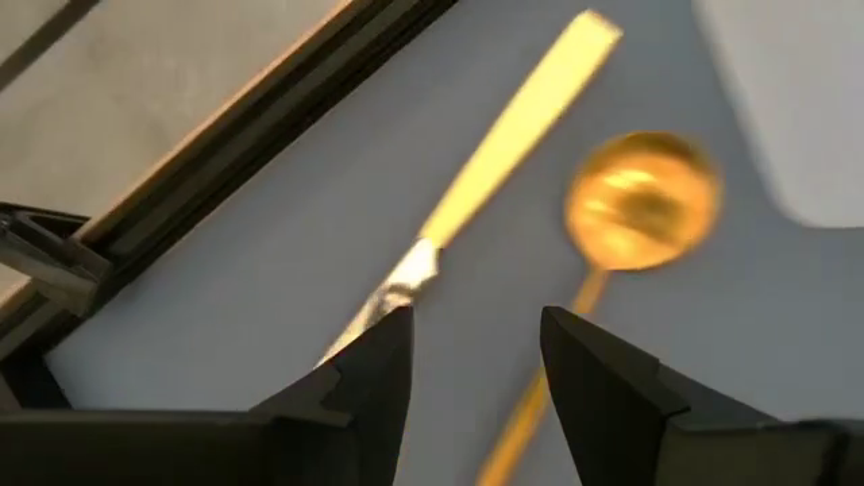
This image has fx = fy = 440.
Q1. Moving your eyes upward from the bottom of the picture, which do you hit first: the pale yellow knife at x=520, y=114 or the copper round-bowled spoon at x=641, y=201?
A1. the copper round-bowled spoon

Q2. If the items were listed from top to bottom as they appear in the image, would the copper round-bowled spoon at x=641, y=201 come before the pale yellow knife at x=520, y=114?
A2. no

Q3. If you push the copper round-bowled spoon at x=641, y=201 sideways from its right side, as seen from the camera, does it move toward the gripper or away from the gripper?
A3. toward the gripper

